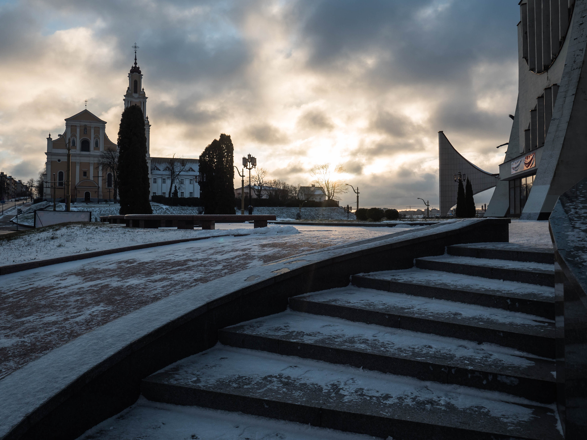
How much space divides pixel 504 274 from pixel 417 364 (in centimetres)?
189

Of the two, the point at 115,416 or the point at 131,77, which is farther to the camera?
the point at 131,77

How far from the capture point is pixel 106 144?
66688mm

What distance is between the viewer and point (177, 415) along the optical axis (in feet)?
7.75

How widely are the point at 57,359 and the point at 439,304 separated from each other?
304cm

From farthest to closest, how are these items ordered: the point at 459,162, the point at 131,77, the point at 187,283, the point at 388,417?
the point at 131,77 > the point at 459,162 > the point at 187,283 > the point at 388,417

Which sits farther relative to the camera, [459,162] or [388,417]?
[459,162]

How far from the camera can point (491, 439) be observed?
1.89 metres

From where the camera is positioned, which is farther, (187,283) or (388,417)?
(187,283)

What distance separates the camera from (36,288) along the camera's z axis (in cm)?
525

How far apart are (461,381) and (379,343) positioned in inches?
24.0

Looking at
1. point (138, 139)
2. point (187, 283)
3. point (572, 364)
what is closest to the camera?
point (572, 364)

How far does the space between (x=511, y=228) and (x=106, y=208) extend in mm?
49186

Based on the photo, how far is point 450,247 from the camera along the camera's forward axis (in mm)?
4910

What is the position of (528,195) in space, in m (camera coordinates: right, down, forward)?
(18.38, -1.92, 29.17)

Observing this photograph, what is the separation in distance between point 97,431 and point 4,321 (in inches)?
97.9

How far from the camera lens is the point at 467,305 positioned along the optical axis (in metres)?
3.36

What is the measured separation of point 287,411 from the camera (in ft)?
7.25

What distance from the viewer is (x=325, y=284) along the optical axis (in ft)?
13.3

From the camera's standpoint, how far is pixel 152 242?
894 cm

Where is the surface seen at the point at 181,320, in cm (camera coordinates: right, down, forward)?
(-84, 75, 277)

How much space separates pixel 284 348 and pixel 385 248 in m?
2.08

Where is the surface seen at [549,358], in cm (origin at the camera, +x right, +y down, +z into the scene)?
(173, 94, 252)
